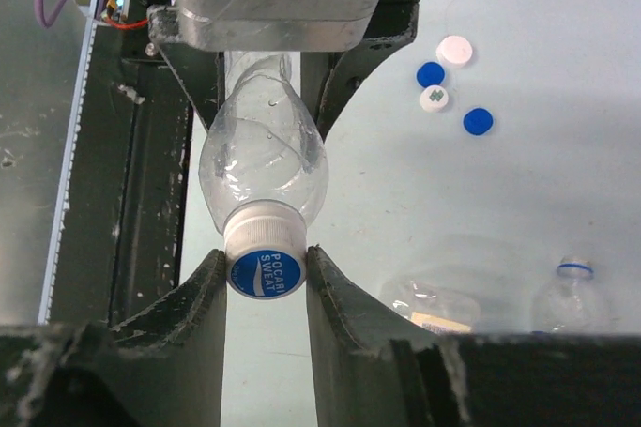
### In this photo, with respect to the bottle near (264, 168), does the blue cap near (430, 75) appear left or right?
right

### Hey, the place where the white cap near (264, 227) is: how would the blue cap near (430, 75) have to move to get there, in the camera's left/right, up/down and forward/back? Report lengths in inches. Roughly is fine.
8 to the left; 6 down; 13 back

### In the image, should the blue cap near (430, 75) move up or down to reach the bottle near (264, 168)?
down

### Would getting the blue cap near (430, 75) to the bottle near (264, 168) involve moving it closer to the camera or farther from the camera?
closer

